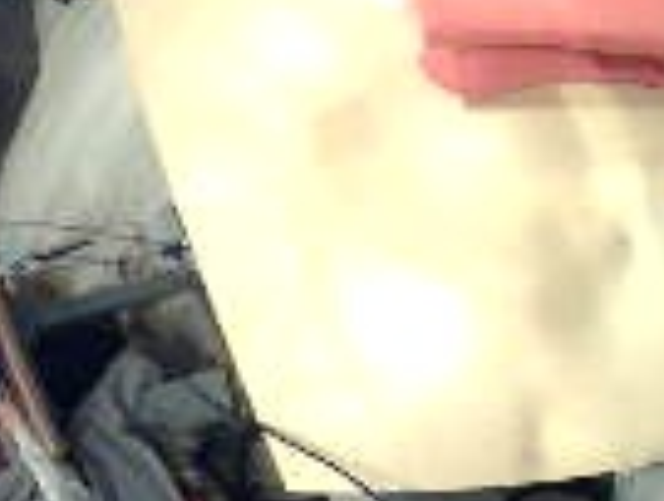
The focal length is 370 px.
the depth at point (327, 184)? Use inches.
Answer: 13.2
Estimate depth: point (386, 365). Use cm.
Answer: 32.0
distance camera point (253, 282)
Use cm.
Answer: 38.1
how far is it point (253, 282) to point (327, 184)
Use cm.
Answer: 12.9
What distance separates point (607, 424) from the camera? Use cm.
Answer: 23.4
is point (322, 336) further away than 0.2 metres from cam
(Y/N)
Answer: Y
